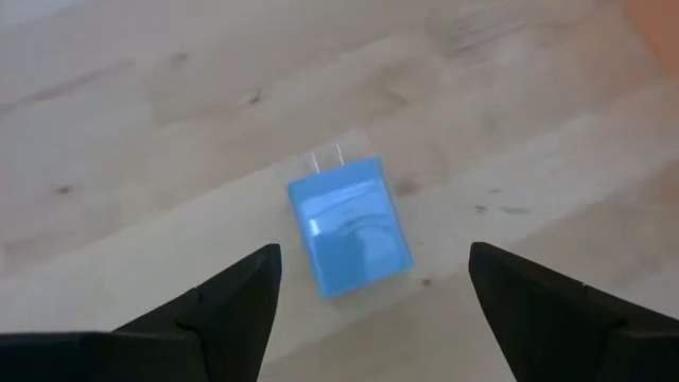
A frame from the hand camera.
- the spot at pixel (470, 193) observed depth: 8.2 inches
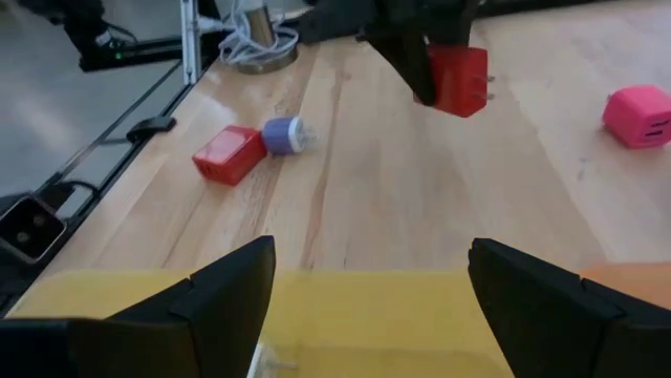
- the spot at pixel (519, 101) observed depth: 13.4 inches
